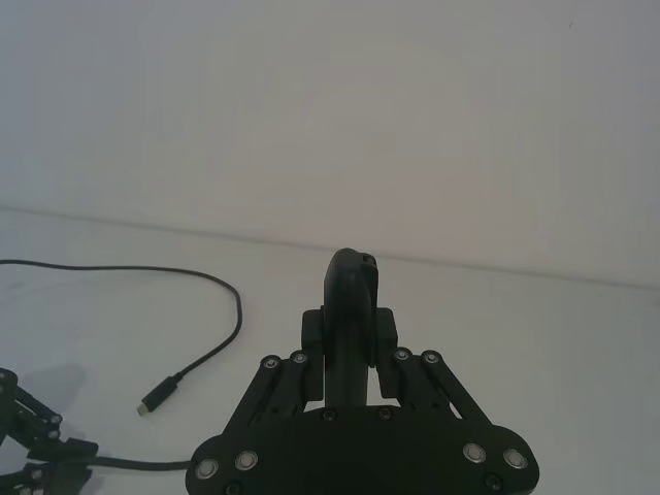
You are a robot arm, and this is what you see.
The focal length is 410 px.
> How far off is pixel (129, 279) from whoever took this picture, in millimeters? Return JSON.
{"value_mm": 452}
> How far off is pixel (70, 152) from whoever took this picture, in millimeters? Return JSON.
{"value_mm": 635}
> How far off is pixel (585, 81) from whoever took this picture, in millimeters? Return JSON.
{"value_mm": 440}
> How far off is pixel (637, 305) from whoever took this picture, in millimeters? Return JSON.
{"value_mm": 416}
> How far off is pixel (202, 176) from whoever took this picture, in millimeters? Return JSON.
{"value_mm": 602}
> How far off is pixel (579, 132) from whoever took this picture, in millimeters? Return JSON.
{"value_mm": 462}
